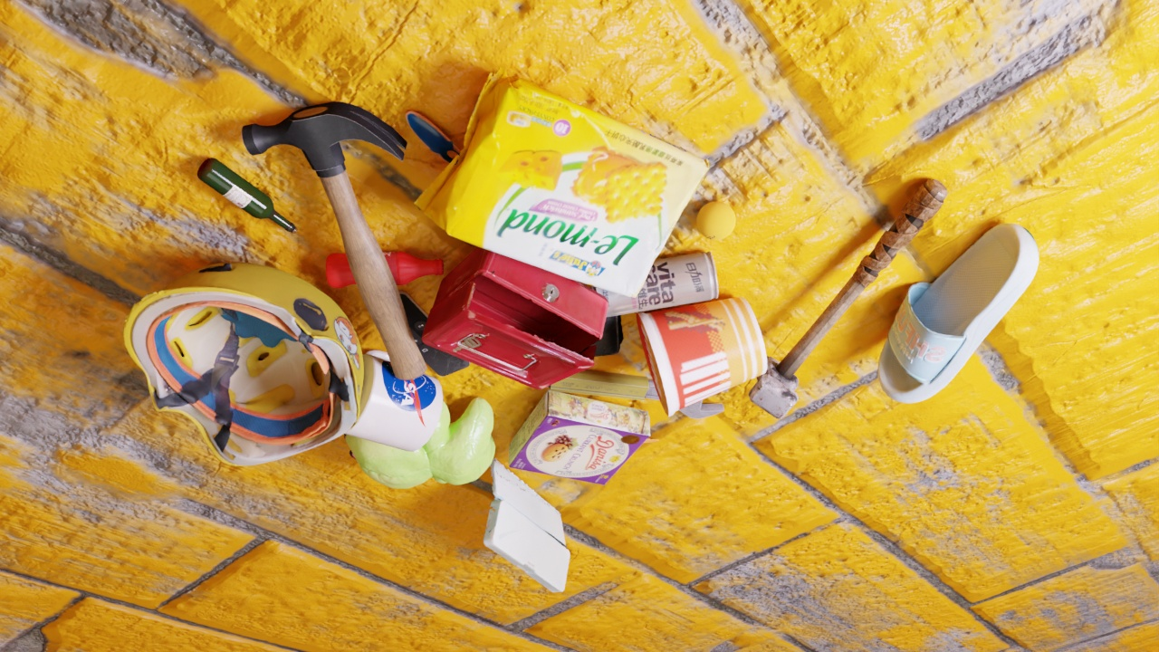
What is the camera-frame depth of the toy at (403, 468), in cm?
106.4
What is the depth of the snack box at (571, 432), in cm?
110.5
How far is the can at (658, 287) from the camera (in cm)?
91.4
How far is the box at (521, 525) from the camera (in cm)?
119.7
